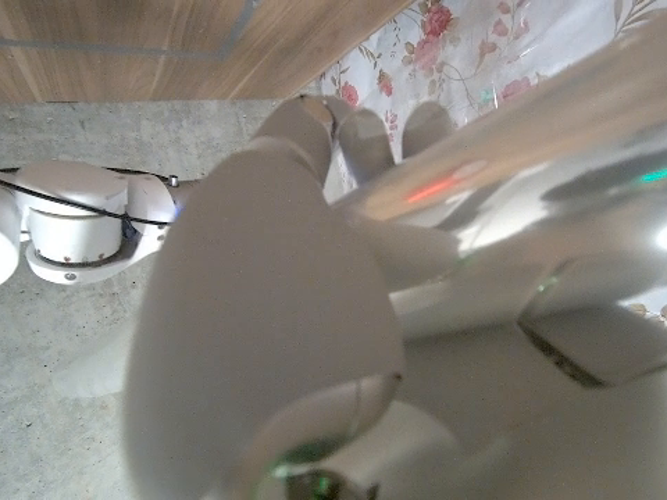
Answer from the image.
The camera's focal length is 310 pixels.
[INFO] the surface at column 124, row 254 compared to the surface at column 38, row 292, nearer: surface at column 124, row 254
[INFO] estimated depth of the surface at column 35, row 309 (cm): 62.2
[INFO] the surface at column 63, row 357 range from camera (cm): 64.0
